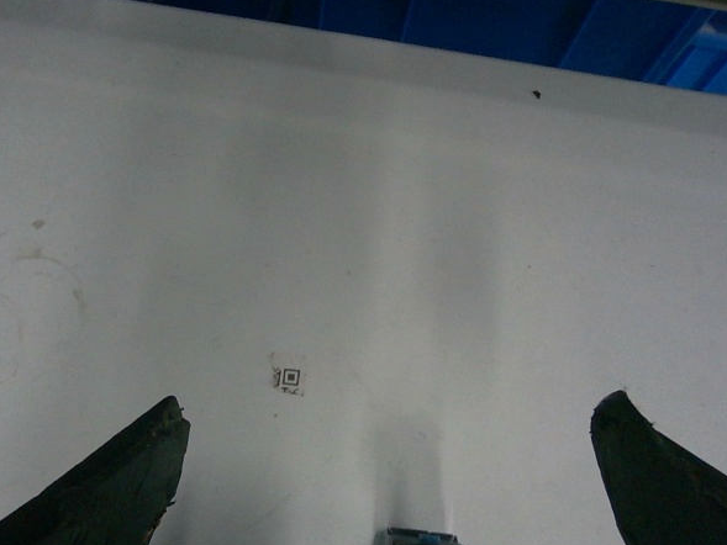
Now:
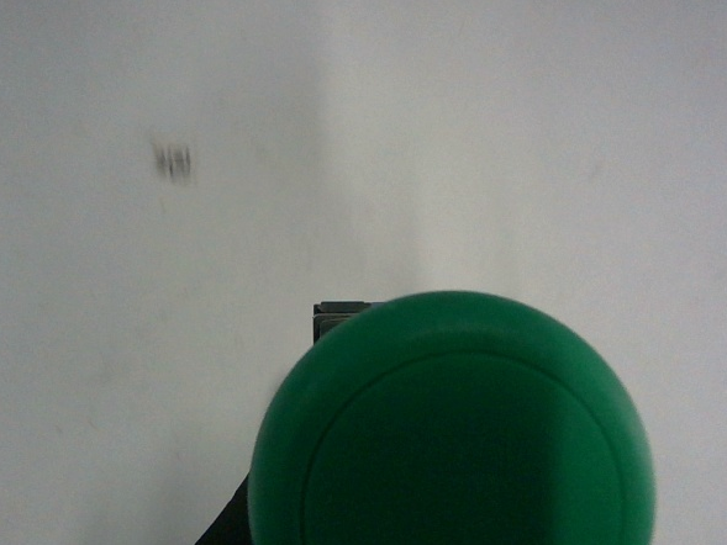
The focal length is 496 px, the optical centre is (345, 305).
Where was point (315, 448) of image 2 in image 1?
moved
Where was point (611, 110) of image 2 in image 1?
[664, 335]
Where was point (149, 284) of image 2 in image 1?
[256, 477]
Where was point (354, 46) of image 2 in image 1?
[439, 266]
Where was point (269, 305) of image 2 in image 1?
[353, 505]
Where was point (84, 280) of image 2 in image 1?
[205, 469]
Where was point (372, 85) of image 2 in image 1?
[451, 304]
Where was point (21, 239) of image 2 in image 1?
hidden
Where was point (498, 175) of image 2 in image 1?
[557, 396]
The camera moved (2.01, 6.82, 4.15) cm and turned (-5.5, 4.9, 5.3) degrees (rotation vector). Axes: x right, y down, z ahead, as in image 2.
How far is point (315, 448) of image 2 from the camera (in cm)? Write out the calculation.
In image 1: it moved, so can't triangulate
Depth: about 6.3 cm
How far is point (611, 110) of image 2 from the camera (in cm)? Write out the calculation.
In image 1: (664, 335)
Lens distortion: small
Without the rotation = (664, 335) rotated by (5.5, -4.9, -5.3) degrees = (607, 261)
Parallax in y = 261 - 110 = 151 px
Pixels from centre = 261 - 305 = -44 px
Depth = (focal length * move down - pixels from centre * move ahead) / parallax = (496 * 6.82 - (-44) * 4.15) / 151 = (3382.72 - (-182.6)) / 151 = 3565.32 / 151 = 23.6 cm
